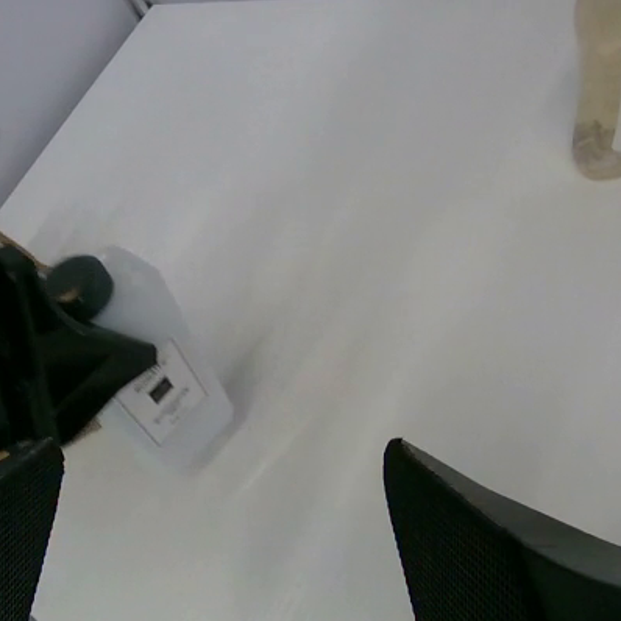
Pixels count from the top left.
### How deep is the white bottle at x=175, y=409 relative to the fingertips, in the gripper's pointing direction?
Roughly 14.0 cm.

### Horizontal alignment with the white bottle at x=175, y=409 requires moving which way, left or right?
From what I can see, left.

